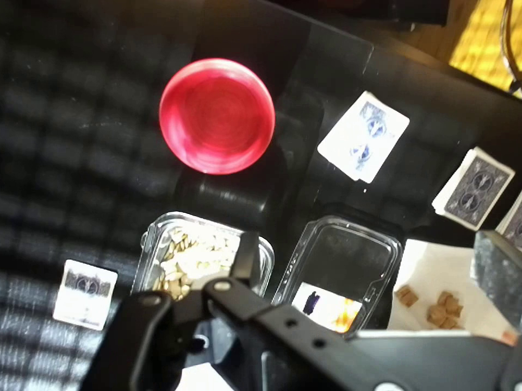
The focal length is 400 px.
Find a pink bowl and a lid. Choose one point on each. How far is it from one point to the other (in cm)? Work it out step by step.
Pink bowl: at (217, 117), depth ≈ 47.1 cm
Lid: at (352, 254), depth ≈ 52.7 cm
Offset in the image plane ≈ 23.9 cm
Depth offset = 52.7 - 47.1 = 5.6 cm
Total distance = √(offset in the image plane² + depth offset²) = √(23.9² + 5.6²) = 24.5 cm
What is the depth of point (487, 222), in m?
0.524
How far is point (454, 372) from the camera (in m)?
0.085
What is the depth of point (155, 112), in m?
0.469
